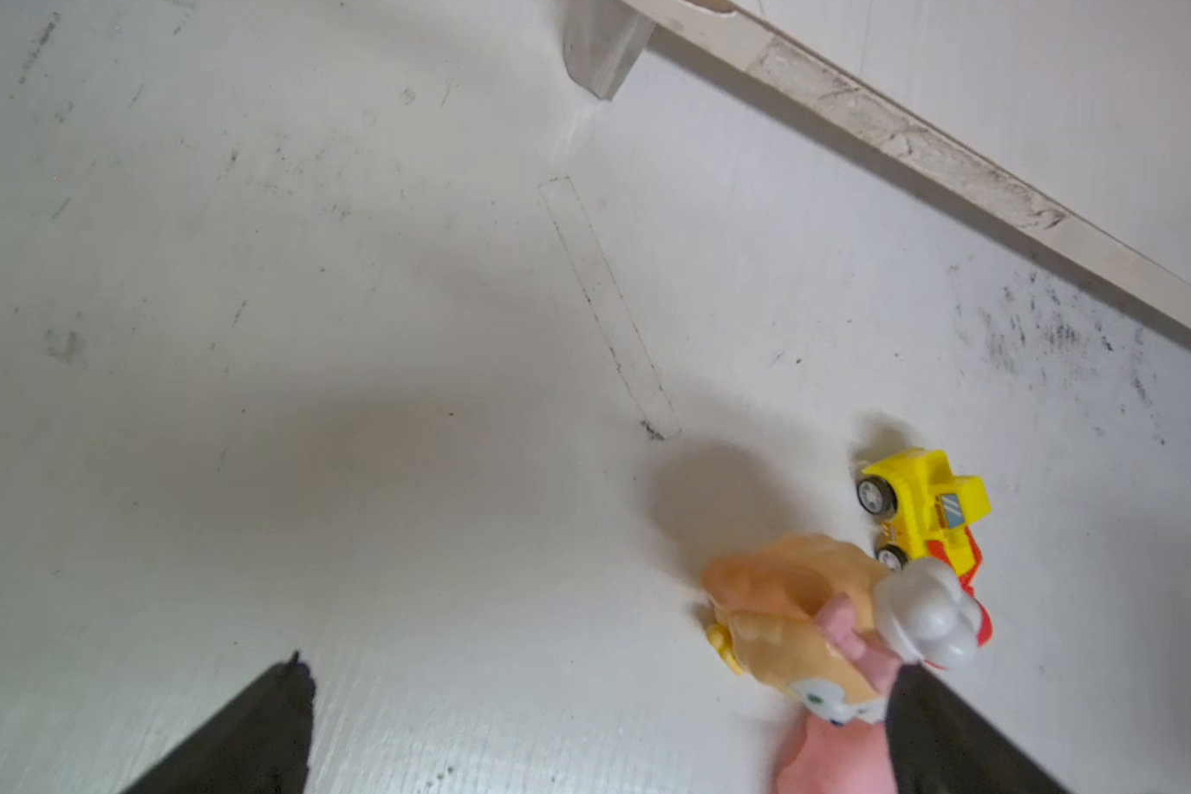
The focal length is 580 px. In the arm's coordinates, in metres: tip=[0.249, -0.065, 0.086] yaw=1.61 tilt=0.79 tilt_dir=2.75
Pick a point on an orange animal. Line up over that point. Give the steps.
Orange animal: pixel (787, 623)
Spot straight below the gripper: (491, 618)
Error right in the image ≈ 0.062 m
Error up in the image ≈ 0.003 m
Image right, in the arm's axes = (cos(yaw), sin(yaw)) = (cos(1.61), sin(1.61)) = (-0.039, 0.999)
Image up, in the arm's axes = (-sin(yaw), cos(yaw)) = (-0.999, -0.039)
Move = error right × image right + error up × image up = 0.062 × (-0.039, 0.999) + 0.003 × (-0.999, -0.039) = (-0.005, 0.062) m
Goal = tip + move = (0.249, -0.065) + (-0.005, 0.062) = (0.244, -0.003) m
Length of the move = √((-0.005)² + 0.062²) = 0.062 m
Lined up before the move (within 0.02 m)? 0.062 ≥ 0.02, so no
